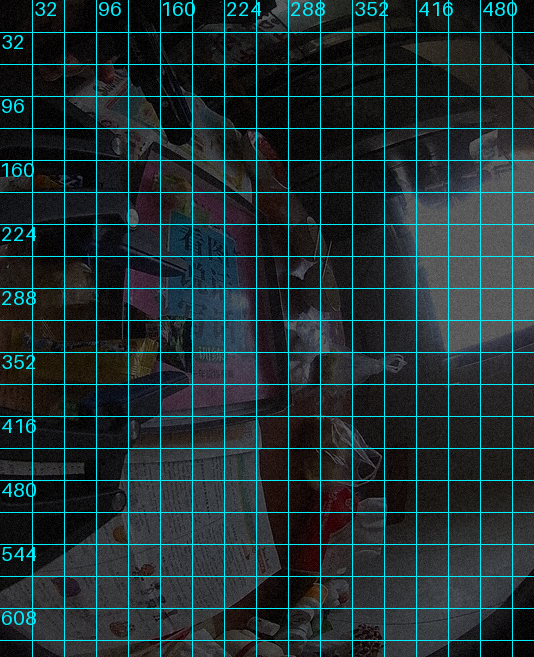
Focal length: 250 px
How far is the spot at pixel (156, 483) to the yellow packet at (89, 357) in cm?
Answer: 13.5
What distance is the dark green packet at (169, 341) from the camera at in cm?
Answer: 19.7
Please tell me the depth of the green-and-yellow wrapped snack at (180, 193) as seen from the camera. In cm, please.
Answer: 24.9
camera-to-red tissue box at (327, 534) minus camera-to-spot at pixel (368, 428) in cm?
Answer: -83.1
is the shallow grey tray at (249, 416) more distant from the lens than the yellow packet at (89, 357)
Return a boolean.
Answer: true
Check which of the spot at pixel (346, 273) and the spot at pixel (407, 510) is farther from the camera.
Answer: spot at pixel (346, 273)
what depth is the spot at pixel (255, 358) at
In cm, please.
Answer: 32.3
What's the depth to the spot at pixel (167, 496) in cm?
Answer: 19.1
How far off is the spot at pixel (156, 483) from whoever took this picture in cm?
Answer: 18.7
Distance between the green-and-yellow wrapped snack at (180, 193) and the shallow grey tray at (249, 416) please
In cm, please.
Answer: 26.0
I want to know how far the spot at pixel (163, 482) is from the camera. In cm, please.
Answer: 19.3
